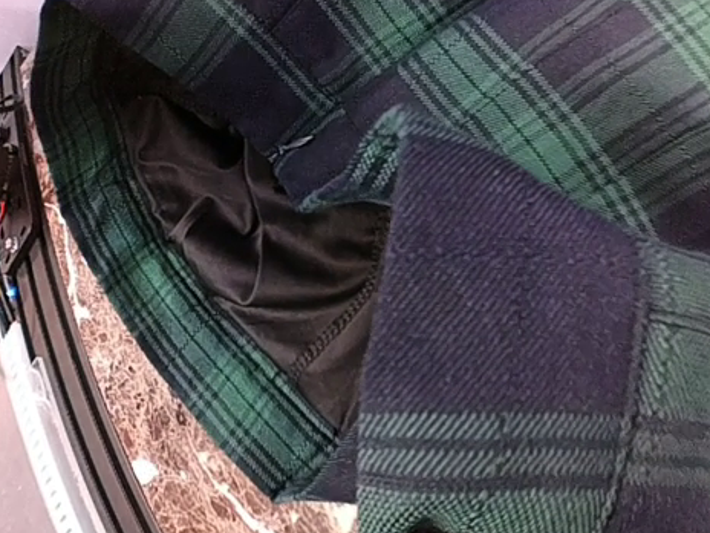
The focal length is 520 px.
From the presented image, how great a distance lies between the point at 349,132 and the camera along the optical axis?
20.4 cm

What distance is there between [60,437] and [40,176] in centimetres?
22.8

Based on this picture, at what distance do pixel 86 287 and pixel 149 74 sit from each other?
187 mm

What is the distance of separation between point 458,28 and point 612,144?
75 mm

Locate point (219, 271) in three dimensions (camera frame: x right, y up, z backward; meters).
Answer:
(-0.062, -0.002, -0.235)

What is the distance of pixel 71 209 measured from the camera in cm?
22.2

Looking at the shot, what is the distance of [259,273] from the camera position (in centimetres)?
22.6

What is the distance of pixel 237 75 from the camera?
0.194 m

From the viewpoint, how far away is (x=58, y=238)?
1.225ft

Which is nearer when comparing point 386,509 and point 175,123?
point 386,509

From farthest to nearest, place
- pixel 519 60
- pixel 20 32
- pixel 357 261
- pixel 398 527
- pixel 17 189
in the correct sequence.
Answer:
pixel 20 32, pixel 17 189, pixel 357 261, pixel 519 60, pixel 398 527

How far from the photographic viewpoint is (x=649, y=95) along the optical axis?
0.482 feet

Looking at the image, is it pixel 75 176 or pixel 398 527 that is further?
pixel 75 176

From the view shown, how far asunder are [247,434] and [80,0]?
188mm

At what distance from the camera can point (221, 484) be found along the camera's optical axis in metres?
0.255

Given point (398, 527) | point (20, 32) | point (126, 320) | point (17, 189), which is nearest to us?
point (398, 527)

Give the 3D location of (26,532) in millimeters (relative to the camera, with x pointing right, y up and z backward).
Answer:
(-289, -226, -354)

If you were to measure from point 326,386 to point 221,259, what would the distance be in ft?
0.248

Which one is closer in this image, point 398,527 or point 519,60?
point 398,527

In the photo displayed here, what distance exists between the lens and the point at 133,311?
0.763ft

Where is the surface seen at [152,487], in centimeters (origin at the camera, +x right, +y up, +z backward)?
(-12.4, -13.2, -28.1)

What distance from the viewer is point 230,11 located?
0.178 metres
